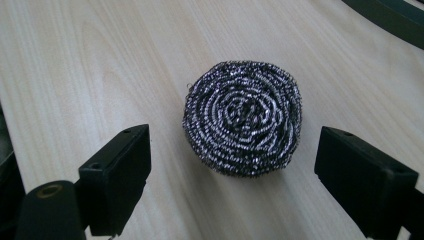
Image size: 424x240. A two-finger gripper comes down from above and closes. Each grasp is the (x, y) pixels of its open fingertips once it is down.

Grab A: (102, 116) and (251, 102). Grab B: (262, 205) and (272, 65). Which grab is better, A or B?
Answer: B

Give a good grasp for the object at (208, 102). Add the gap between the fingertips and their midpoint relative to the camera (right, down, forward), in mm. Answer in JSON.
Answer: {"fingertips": [[173, 98], [302, 156]], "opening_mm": 80, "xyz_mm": [14, 4, 125]}

